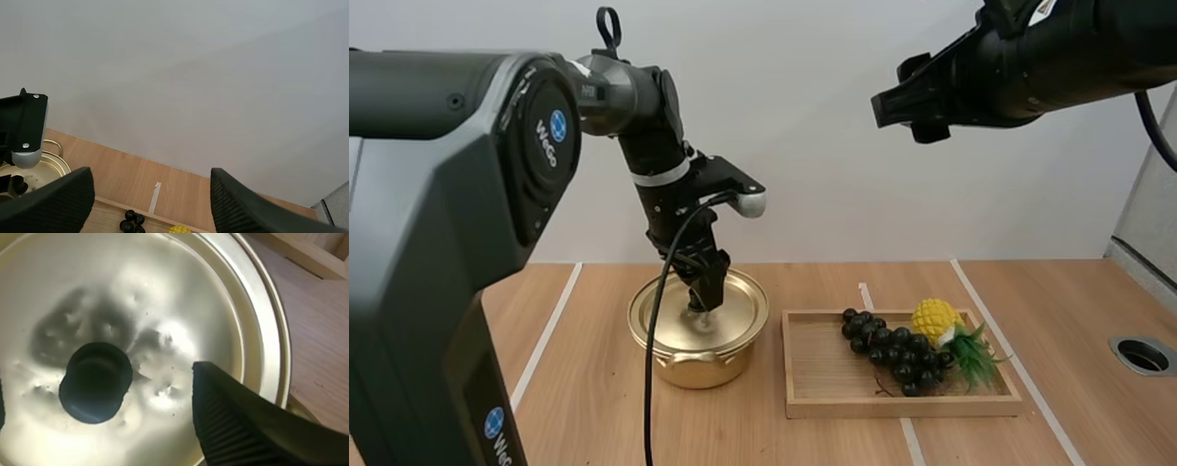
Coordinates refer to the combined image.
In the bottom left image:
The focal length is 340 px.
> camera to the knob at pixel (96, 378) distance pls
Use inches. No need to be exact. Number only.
5
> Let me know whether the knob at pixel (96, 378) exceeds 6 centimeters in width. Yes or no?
no
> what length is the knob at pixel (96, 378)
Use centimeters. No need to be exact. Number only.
3
